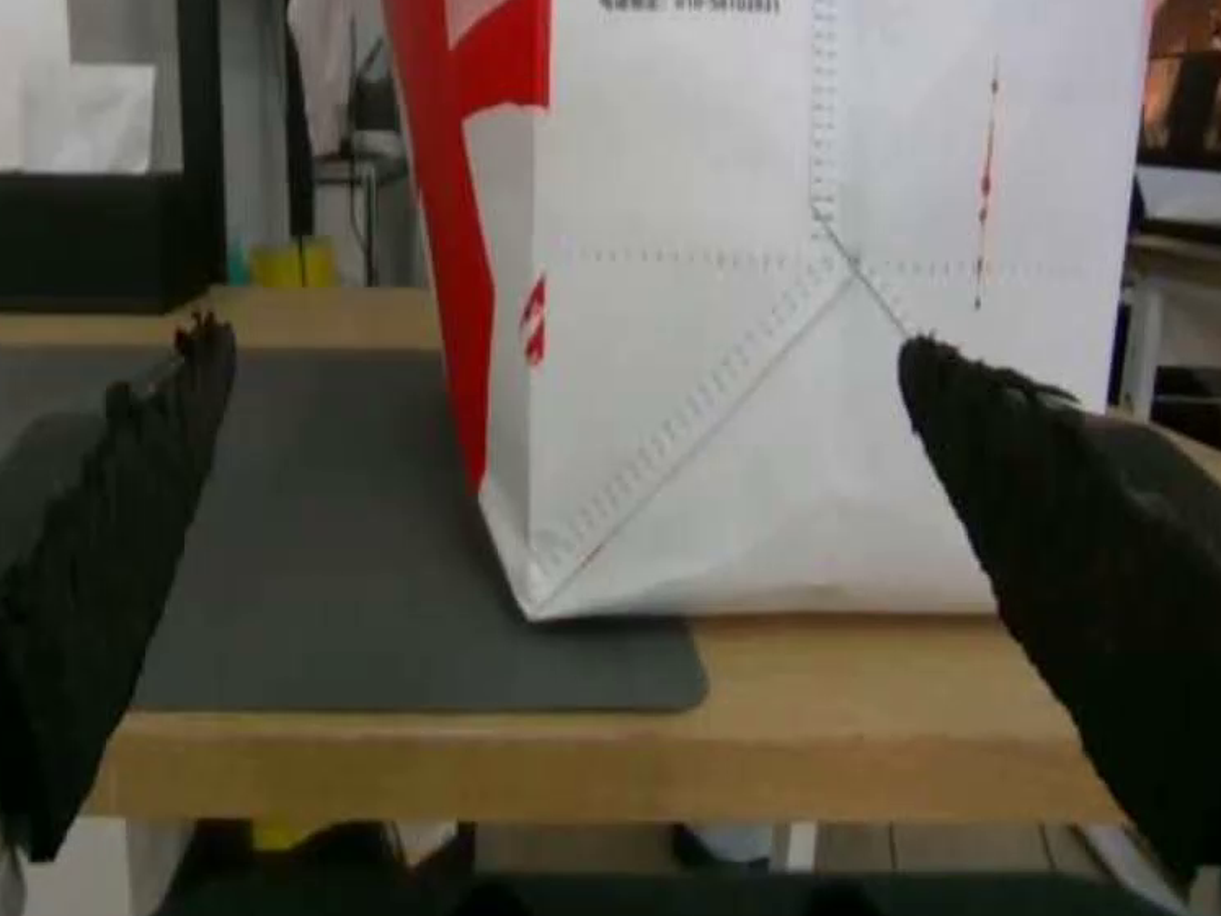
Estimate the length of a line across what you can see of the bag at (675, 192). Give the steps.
Physical size ≈ 24.7 cm
Edges: (420, 192), (1132, 192)
Apparent size = 1132 − 420 = 712 px
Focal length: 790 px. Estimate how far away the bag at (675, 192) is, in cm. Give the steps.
Depth = focal length × physical size / apparent size = 790 × 24.7 / 712 = 27.4 cm
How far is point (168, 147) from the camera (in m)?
1.032
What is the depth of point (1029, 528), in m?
0.095
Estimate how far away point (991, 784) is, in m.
0.240
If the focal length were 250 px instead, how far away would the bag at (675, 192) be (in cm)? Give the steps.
Depth = focal length × physical size / apparent size = 250 × 24.7 / 712 = 8.7 cm
